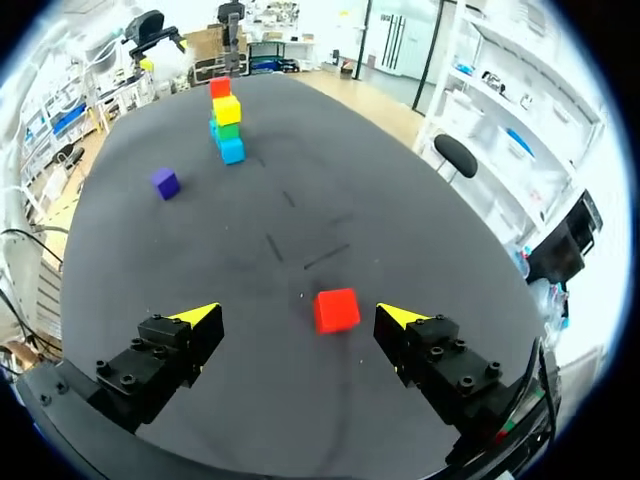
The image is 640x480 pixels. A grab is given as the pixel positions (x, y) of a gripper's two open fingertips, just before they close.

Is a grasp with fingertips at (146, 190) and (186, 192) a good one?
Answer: Yes

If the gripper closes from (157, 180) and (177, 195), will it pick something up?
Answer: Yes

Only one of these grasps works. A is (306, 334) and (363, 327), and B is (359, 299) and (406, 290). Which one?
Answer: A

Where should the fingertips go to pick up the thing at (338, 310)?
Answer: [[303, 320], [361, 310]]

